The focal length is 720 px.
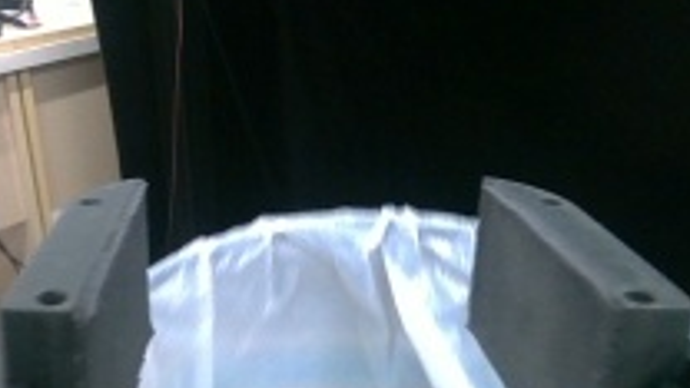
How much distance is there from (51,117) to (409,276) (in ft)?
4.56

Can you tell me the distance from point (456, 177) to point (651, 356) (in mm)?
1213

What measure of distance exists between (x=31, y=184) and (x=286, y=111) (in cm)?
60.4

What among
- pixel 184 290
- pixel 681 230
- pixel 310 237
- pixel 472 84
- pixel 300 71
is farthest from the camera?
pixel 300 71

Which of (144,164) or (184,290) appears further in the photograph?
(144,164)

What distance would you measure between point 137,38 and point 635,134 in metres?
0.86

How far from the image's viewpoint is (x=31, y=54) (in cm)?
145.2

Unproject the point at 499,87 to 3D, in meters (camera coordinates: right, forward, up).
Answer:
(0.235, 1.174, 0.166)

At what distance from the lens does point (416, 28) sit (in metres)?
1.23

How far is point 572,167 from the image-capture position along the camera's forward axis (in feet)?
3.75

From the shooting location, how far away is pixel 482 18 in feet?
3.76

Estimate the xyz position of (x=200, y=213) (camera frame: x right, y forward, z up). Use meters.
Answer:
(-0.305, 1.487, -0.042)

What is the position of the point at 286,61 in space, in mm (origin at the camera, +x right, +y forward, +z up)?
(-119, 1429, 263)

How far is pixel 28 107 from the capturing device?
1.48 metres

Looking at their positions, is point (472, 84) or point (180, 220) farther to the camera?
point (180, 220)

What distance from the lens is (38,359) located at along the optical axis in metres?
0.07

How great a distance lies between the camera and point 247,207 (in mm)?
1564

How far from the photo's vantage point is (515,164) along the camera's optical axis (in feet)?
3.94

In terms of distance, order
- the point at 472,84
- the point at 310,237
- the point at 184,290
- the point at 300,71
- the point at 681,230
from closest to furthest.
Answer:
the point at 184,290
the point at 310,237
the point at 681,230
the point at 472,84
the point at 300,71

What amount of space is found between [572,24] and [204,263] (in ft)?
2.89

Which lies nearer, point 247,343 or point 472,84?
point 247,343

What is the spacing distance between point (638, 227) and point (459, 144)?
0.30 meters

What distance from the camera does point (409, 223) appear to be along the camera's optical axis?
352 millimetres
